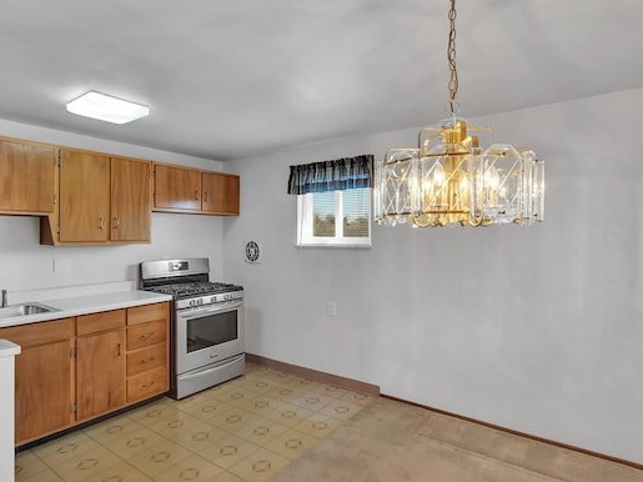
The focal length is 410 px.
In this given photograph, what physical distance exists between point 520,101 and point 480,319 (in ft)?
5.29

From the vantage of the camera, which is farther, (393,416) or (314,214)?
(314,214)

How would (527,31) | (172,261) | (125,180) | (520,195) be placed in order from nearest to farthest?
(520,195) → (527,31) → (125,180) → (172,261)

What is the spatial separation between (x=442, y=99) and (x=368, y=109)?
516mm

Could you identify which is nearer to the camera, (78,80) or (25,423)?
(78,80)

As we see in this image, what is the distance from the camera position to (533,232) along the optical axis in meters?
2.91

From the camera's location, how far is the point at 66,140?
11.7 ft

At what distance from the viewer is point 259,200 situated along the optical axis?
459 cm

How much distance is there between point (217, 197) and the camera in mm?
4538

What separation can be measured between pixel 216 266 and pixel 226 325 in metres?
1.00

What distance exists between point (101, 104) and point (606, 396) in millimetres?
3784

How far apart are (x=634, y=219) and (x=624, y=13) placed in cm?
142

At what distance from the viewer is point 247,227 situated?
4715 millimetres

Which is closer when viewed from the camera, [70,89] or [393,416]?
[70,89]

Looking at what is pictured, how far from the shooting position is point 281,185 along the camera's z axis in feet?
14.4

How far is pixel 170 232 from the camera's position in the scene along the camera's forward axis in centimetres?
443

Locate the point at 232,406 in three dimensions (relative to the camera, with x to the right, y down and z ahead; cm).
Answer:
(-76, 142, 352)

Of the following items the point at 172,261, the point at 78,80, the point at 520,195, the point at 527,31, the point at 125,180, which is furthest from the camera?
the point at 172,261

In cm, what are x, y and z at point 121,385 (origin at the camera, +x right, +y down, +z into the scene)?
(-163, 117, 334)

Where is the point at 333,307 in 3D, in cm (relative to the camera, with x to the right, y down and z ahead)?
(12, 65, 399)

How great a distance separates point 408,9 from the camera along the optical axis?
1626 millimetres

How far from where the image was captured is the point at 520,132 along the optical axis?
2.95m

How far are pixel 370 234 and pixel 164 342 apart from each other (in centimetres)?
211
